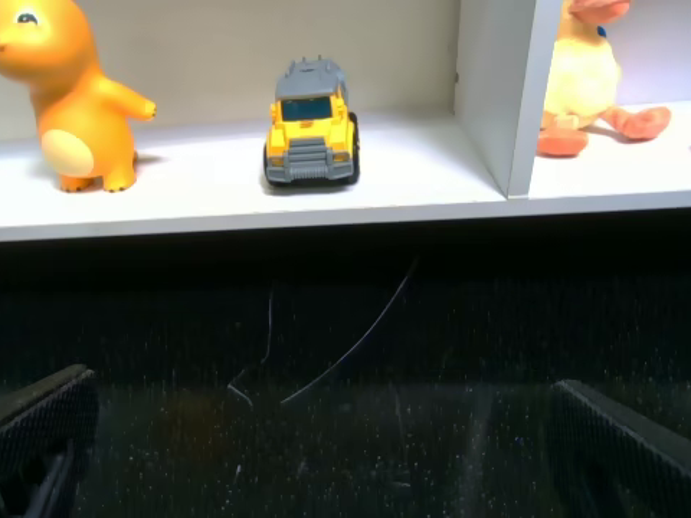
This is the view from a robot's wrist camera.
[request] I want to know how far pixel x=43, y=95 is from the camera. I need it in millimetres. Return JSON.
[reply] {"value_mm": 294}
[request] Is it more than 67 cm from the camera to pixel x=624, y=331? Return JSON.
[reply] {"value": false}
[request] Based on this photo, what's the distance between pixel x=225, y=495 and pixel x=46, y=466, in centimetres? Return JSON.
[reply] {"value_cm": 18.0}
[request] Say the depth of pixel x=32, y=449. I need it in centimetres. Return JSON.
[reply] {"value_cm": 7.2}
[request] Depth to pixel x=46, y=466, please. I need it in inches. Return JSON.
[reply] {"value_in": 3.1}
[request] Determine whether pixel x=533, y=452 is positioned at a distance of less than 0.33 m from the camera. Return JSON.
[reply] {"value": true}
